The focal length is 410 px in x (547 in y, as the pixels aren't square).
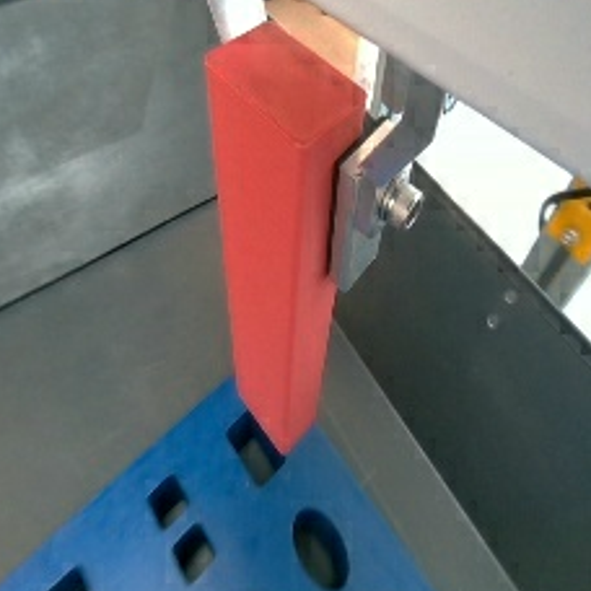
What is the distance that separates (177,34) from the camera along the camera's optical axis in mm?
463

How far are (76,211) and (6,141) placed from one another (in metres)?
0.079

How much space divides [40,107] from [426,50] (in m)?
0.450

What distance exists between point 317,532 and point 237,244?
226 mm

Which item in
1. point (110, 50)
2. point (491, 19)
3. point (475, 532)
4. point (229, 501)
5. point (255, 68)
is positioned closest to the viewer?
point (491, 19)

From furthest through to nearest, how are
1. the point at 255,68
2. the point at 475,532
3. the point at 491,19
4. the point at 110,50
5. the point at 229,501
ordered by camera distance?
the point at 110,50, the point at 475,532, the point at 229,501, the point at 255,68, the point at 491,19

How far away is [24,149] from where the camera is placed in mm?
396

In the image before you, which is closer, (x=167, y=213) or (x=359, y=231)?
(x=359, y=231)

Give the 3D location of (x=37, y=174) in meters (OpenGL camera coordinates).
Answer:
(-0.264, 0.093, -0.402)

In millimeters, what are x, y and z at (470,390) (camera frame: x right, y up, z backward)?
(139, -56, -325)

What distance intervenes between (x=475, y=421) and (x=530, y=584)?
0.326 feet

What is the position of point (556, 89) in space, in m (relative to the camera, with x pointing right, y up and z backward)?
(0.039, 0.023, -0.061)

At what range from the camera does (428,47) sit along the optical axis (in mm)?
71

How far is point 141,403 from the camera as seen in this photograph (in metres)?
0.366

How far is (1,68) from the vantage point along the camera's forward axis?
386 millimetres

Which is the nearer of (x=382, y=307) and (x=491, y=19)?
(x=491, y=19)

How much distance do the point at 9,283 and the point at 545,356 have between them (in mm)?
474

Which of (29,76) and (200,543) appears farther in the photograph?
(29,76)

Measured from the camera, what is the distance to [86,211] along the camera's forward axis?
42.5 centimetres

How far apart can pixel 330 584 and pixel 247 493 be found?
88 mm

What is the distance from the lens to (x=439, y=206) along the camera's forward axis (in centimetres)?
31.5

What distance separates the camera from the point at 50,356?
379 millimetres

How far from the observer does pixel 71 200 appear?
41.8 cm
